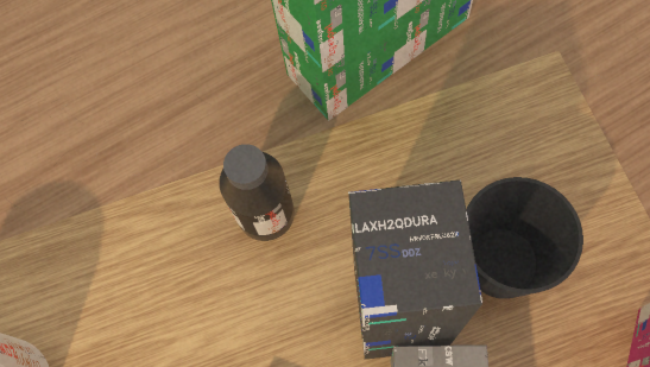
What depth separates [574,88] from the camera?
0.641m

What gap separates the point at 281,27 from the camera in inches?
22.80

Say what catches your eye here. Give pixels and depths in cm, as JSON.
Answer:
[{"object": "bottle", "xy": [257, 193], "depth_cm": 52.2}]

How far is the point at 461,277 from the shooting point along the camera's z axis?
39.1cm

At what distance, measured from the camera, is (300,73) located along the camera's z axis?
62.0 centimetres

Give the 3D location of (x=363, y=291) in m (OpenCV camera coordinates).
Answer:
(0.021, 0.059, 0.392)

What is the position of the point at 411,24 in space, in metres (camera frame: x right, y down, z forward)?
(0.073, -0.134, 0.599)

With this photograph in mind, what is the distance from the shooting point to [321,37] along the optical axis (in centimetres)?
51.5

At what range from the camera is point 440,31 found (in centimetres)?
65.2

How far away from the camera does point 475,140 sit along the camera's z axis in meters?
0.628

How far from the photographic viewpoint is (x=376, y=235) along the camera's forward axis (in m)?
0.402
